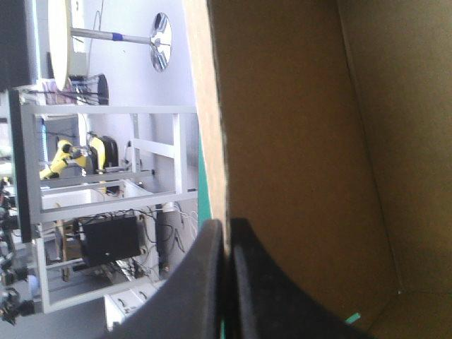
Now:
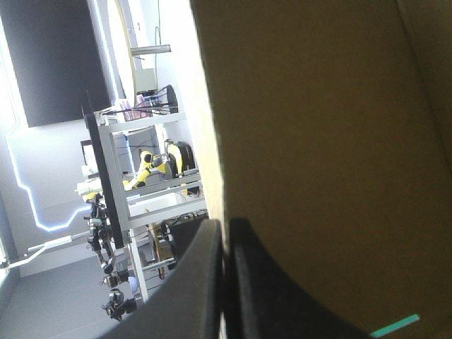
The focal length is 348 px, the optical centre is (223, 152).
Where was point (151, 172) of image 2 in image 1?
[68, 164]
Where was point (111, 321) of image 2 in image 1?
[3, 323]
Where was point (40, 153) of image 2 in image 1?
out of view
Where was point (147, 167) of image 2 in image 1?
[64, 158]
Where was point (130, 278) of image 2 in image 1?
[29, 277]
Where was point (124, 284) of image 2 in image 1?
[22, 283]
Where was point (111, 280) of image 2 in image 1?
[7, 278]
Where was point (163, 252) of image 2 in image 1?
[70, 251]
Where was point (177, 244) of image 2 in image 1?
[90, 244]
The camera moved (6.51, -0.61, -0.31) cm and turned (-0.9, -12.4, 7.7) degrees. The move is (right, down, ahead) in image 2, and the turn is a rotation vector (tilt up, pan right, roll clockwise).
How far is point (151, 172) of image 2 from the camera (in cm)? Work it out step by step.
Same point in image 1: (68, 164)
Lens distortion: small
Without the rotation = (68, 164) rotated by (0.9, 12.4, -7.7) degrees = (154, 172)
Disparity in x = 154 - 151 = 3 px, too small to triangulate
Depth: about 571.7 cm
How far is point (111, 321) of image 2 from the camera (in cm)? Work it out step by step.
Same point in image 1: (3, 323)
Lens distortion: small
Without the rotation = (3, 323) rotated by (0.9, 12.4, -7.7) degrees = (119, 321)
Disparity in x = 119 - 111 = 8 px, too small to triangulate
Depth: about 378.0 cm
